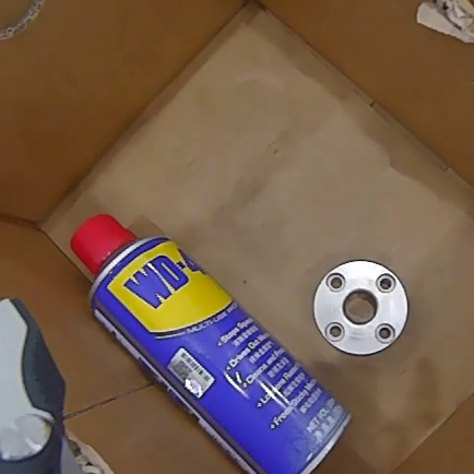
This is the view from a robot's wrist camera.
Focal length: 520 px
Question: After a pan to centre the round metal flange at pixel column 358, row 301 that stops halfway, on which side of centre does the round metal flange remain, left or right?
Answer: right

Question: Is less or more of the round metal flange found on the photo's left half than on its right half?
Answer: less

